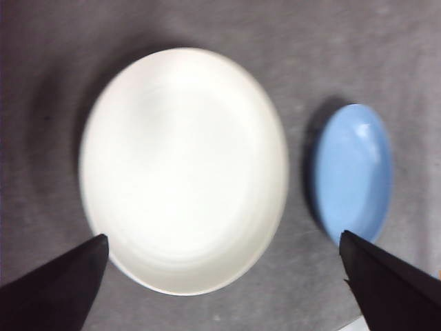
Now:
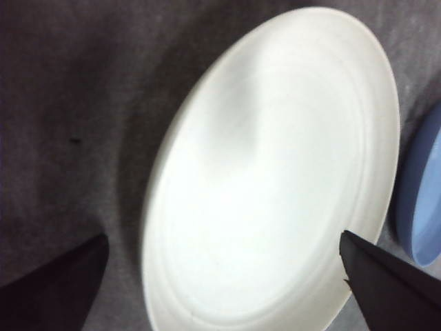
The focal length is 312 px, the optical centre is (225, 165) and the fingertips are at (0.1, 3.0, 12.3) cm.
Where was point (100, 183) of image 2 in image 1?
[61, 142]
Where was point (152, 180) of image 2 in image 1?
[83, 136]
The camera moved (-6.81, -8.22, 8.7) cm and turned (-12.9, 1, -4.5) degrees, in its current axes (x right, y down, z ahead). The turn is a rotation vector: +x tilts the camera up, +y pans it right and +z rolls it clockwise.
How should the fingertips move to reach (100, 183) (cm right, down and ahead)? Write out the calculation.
Match in image 1: (61, 142)
Lens distortion: small
With the camera's turn undone = (61, 142) rotated by (12.9, -1, 4.5) degrees = (51, 54)
Shift in y = 54 - 183 = -129 px
Pixels from centre = 54 - 165 = -111 px
Depth = (focal length * move down - pixels from centre * move ahead) / shift = (312 * (-8.22) - (-111) * 8.7) / (-129) = (-2564.64 - (-965.7)) / (-129) = -1598.94 / (-129) = 12.4 cm
Right of the camera = (x - centre x) * depth / focal length = (100 - 225) * 12.4 / 312 = -5.0 cm
Down from the camera = (y - centre y) * depth / focal length = (183 - 165) * 12.4 / 312 = 0.7 cm
From the fingertips = (right, down, depth) - fingertips = (-5.0, 0.7, 12.4) - (0.1, 3.0, 12.3) = (-5.1, -2.3, 0.1) cm
Is that point where the fingertips would close? no
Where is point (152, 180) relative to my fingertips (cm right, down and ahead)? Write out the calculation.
Match in image 1: (83, 136)
Lens distortion: small
With the camera's turn undone = (83, 136) rotated by (12.9, -1, 4.5) degrees = (74, 50)
Shift in y = 50 - 180 = -130 px
Pixels from centre = 50 - 165 = -115 px
Depth = (focal length * move down - pixels from centre * move ahead) / shift = (312 * (-8.22) - (-115) * 8.7) / (-130) = (-2564.64 - (-1000.5)) / (-130) = -1564.14 / (-130) = 12.0 cm
Right of the camera = (x - centre x) * depth / focal length = (152 - 225) * 12.0 / 312 = -2.8 cm
Down from the camera = (y - centre y) * depth / focal length = (180 - 165) * 12.0 / 312 = 0.6 cm
From the fingertips = (right, down, depth) - fingertips = (-2.8, 0.6, 12.0) - (0.1, 3.0, 12.3) = (-2.9, -2.4, -0.3) cm
Is that point where the fingertips would close? no
